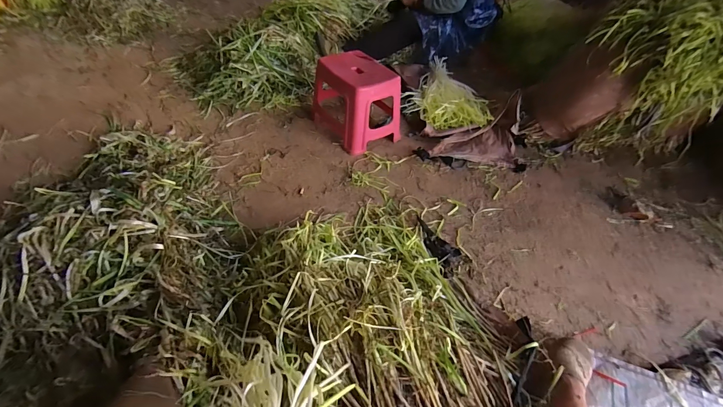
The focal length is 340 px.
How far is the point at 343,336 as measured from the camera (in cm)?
62.8

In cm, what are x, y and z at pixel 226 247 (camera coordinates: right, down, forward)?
(-36.9, 12.0, 91.6)

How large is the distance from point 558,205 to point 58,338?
1414 millimetres

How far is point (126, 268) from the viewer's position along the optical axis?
0.75 m

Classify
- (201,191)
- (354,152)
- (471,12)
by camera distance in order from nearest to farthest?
(201,191), (354,152), (471,12)

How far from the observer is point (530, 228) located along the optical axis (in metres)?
1.08

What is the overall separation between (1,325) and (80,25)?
1.90 meters

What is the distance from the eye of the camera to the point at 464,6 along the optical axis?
1643mm

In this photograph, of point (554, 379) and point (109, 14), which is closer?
point (554, 379)

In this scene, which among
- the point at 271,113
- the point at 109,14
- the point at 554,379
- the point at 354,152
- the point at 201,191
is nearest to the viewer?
the point at 554,379

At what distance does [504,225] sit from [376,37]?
4.270 feet

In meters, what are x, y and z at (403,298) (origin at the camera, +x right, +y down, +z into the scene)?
(0.087, 0.199, 0.700)

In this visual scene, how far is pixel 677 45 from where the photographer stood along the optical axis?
100.9cm

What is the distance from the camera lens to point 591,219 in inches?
43.70

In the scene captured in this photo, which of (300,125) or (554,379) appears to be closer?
(554,379)

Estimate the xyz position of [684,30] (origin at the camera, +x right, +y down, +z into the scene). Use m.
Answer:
(0.954, -0.509, 0.989)

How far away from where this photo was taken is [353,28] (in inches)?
71.83

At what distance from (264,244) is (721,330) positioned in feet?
3.93

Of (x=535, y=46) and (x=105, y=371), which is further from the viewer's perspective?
(x=535, y=46)

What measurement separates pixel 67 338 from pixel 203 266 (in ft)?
0.95

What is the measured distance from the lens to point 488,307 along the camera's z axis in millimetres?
859

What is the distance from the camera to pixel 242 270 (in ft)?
2.73

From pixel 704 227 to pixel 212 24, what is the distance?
254.8 cm
